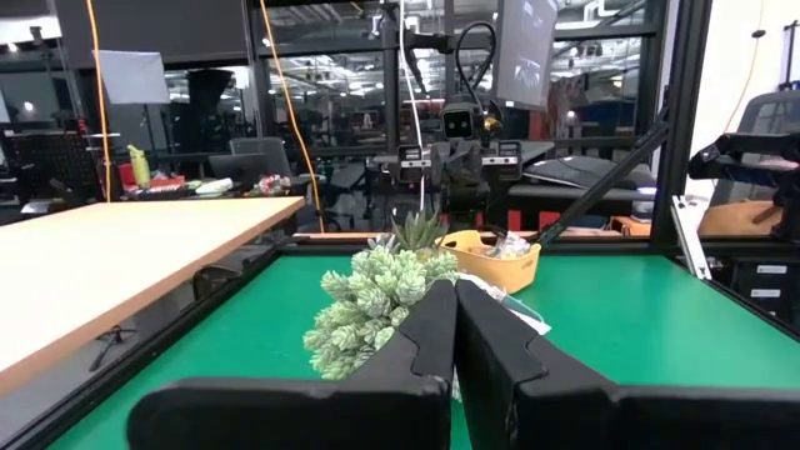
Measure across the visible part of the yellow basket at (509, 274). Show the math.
Real size ≈ 12.2 cm
Edge pixels: (453, 253), (535, 271)
Apparent size = √((535 − 453)² + (271 − 253)²) = 84 px
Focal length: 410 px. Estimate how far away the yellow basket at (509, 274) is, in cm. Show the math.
Distance = focal length × real size / apparent size = 410 × 12.2 / 84 = 59.5 cm
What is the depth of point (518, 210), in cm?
108.8
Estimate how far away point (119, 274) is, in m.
0.678
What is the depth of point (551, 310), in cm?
52.8
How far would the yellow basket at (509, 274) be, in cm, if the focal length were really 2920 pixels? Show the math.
Distance = focal length × real size / apparent size = 2920 × 12.2 / 84 = 424.1 cm
